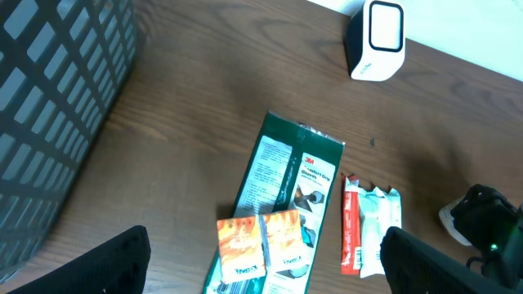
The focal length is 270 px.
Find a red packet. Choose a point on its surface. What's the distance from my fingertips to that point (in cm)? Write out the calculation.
Where the fingertips would meet: at (261, 241), depth ≈ 9.5 cm
Red packet: at (351, 253), depth ≈ 39.6 cm
Ahead = object depth - fingertip depth = 39.6 - 9.5 = 30.1 cm
Right of the fingertips ≈ 13.3 cm
Down from the fingertips ≈ 12.5 cm
Total distance = √(ahead² + right² + down²) = √(30.1² + 13.3² + 12.5²) = 35.2 cm
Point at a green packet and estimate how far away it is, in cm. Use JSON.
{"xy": [288, 182], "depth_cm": 40.2}
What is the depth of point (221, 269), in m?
0.324
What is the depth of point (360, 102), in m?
0.493
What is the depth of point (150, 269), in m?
0.333
